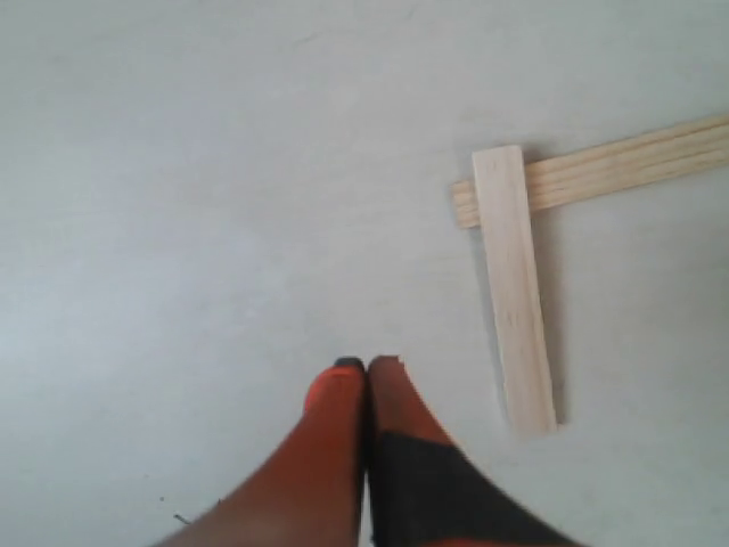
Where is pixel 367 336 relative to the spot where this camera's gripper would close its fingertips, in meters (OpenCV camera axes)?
(0.000, 0.004, 0.106)

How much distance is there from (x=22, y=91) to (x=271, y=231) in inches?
4.84

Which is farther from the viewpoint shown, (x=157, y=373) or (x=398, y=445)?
(x=157, y=373)

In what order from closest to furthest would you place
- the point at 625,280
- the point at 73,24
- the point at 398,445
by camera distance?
the point at 398,445 < the point at 625,280 < the point at 73,24

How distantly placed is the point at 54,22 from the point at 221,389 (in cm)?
16.9

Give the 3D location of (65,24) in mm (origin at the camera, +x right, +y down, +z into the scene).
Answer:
(-124, -93, 237)

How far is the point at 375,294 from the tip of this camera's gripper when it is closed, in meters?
0.106

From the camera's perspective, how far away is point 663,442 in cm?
21.2

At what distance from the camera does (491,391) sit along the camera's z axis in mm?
220

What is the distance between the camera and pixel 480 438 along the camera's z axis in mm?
221

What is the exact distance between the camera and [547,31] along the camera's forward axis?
214mm

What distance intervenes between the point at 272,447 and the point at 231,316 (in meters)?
0.056

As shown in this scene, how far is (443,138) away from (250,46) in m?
0.087

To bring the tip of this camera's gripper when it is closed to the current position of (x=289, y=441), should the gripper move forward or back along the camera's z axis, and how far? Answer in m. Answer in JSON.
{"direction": "back", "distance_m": 0.037}

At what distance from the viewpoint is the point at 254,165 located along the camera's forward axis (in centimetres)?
22.9

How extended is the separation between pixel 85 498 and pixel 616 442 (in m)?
0.218

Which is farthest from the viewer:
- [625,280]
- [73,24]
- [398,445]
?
[73,24]

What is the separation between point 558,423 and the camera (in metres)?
0.217

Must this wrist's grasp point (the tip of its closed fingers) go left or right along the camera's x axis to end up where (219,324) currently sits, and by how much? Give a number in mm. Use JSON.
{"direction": "left", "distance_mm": 61}

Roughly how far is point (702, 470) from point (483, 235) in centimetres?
11.8

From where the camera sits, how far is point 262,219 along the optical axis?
0.753ft

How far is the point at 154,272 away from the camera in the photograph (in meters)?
0.236

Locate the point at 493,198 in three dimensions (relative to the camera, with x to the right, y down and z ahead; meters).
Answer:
(0.049, -0.018, 0.209)

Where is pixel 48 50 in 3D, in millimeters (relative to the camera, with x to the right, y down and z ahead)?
(-132, -83, 238)

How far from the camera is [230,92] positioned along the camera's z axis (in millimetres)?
229

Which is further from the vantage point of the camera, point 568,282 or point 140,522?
point 140,522
